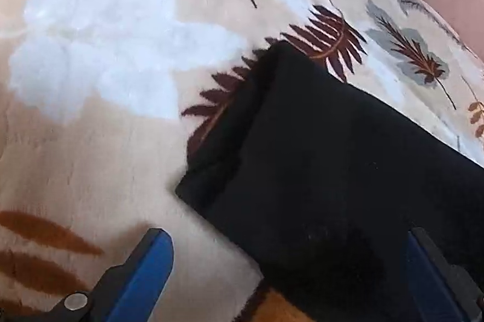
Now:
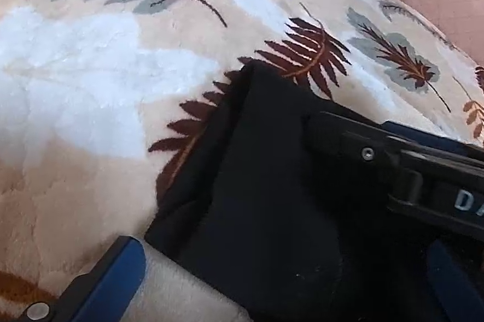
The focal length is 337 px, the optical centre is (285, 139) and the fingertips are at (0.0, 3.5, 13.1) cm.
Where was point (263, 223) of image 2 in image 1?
[281, 189]
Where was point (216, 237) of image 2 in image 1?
[240, 196]
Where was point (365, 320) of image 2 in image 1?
[361, 287]
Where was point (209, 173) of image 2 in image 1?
[237, 139]
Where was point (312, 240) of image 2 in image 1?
[321, 209]
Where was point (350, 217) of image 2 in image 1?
[356, 192]
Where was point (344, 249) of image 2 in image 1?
[349, 220]
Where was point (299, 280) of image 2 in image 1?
[307, 244]
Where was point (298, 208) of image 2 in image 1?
[312, 179]
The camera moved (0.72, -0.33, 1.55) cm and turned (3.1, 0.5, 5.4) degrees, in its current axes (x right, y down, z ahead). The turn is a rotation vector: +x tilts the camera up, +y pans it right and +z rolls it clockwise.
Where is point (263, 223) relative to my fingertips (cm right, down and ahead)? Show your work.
Match in image 1: (281, 189)
Lens distortion: small
Without the rotation = (281, 189) rotated by (-3.1, -0.5, -5.4) degrees = (284, 208)
Parallax in x = 284 - 263 = 21 px
Pixels from centre = 284 - 285 = -1 px
Depth = (focal length · move right - pixels from centre · move ahead) / parallax = (337 · 0.72 - (-1) · 1.55) / 21 = (242.64 - (-1.55)) / 21 = 244.19 / 21 = 11.6 cm
Right of the camera = (x - centre x) · depth / focal length = (263 - 285) · 11.6 / 337 = -0.8 cm
Down from the camera = (y - centre y) · depth / focal length = (223 - 139) · 11.6 / 337 = 2.9 cm
Offset = (right, down, depth) - fingertips = (-0.8, 2.9, 11.6) - (0.0, 3.5, 13.1) = (-0.8, -0.6, -1.5) cm
Is that point where the fingertips would close? yes
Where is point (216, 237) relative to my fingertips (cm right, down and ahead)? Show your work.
Match in image 1: (240, 196)
Lens distortion: small
Without the rotation = (240, 196) rotated by (-3.1, -0.5, -5.4) degrees = (243, 219)
Parallax in x = 243 - 216 = 27 px
Pixels from centre = 243 - 285 = -42 px
Depth = (focal length · move right - pixels from centre · move ahead) / parallax = (337 · 0.72 - (-42) · 1.55) / 27 = (242.64 - (-65.1)) / 27 = 307.74 / 27 = 11.4 cm
Right of the camera = (x - centre x) · depth / focal length = (216 - 285) · 11.4 / 337 = -2.3 cm
Down from the camera = (y - centre y) · depth / focal length = (237 - 139) · 11.4 / 337 = 3.3 cm
Offset = (right, down, depth) - fingertips = (-2.3, 3.3, 11.4) - (0.0, 3.5, 13.1) = (-2.3, -0.2, -1.7) cm
Is that point where the fingertips would close? maybe
